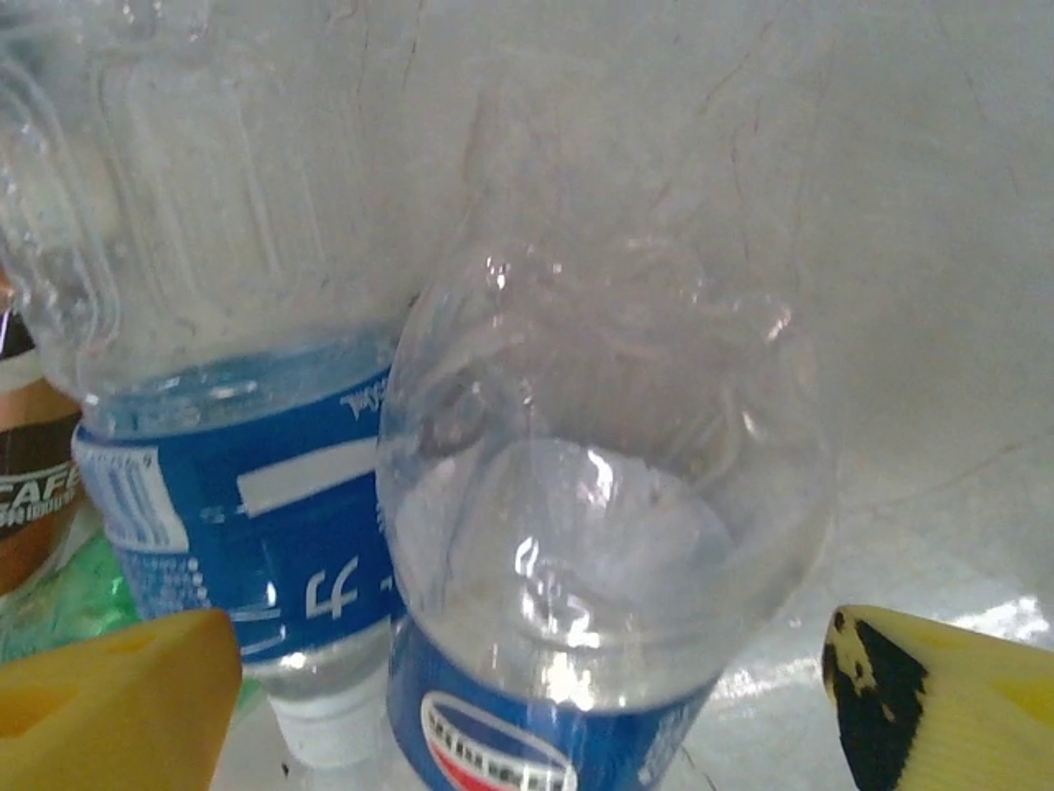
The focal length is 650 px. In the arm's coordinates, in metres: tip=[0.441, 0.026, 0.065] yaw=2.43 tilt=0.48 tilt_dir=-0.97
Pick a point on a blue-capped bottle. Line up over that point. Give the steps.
Blue-capped bottle: pixel (605, 482)
Going straight down, the gripper lands at: (560, 599)
Error right in the image: about 0.000 m
Error up in the image: about 0.012 m
Image right, in the arm's axes = (cos(yaw), sin(yaw)) = (cos(2.43), sin(2.43)) = (-0.757, 0.653)
Image up, in the arm's axes = (-sin(yaw), cos(yaw)) = (-0.653, -0.757)
Move = error right * image right + error up * image up = 0.000 * (-0.757, 0.653) + 0.012 * (-0.653, -0.757) = (-0.008, -0.009) m
Target = tip + move = (0.441, 0.026) + (-0.008, -0.009) = (0.433, 0.017) m
Length of the move = sqrt((-0.008)^2 + (-0.009)^2) = 0.012 m
Already lined up (within 0.02 m)? 0.012 < 0.02, so yes
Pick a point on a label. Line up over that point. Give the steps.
Label: pixel (251, 519)
Going straight down, the gripper lands at: (560, 599)
Error right in the image: about -0.047 m
Error up in the image: about 0.011 m
Image right, in the arm's axes = (cos(yaw), sin(yaw)) = (cos(2.43), sin(2.43)) = (-0.757, 0.653)
Image up, in the arm's axes = (-sin(yaw), cos(yaw)) = (-0.653, -0.757)
Move = error right * image right + error up * image up = -0.047 * (-0.757, 0.653) + 0.011 * (-0.653, -0.757) = (0.028, -0.039) m
Target = tip + move = (0.441, 0.026) + (0.028, -0.039) = (0.469, -0.013) m
Length of the move = sqrt(0.028^2 + (-0.039)^2) = 0.048 m
Already lined up (within 0.02 m)? 0.048 >= 0.02, so no
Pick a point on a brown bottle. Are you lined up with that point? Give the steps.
Brown bottle: pixel (38, 416)
Going straight down, the gripper lands at: (560, 599)
Error right in the image: about -0.164 m
Error up in the image: about 0.001 m
Image right, in the arm's axes = (cos(yaw), sin(yaw)) = (cos(2.43), sin(2.43)) = (-0.757, 0.653)
Image up, in the arm's axes = (-sin(yaw), cos(yaw)) = (-0.653, -0.757)
Move = error right * image right + error up * image up = -0.164 * (-0.757, 0.653) + 0.001 * (-0.653, -0.757) = (0.123, -0.108) m
Target = tip + move = (0.441, 0.026) + (0.123, -0.108) = (0.564, -0.082) m
Length of the move = sqrt(0.123^2 + (-0.108)^2) = 0.164 m
Lined up (within 0.02 m)? 0.164 >= 0.02, so no
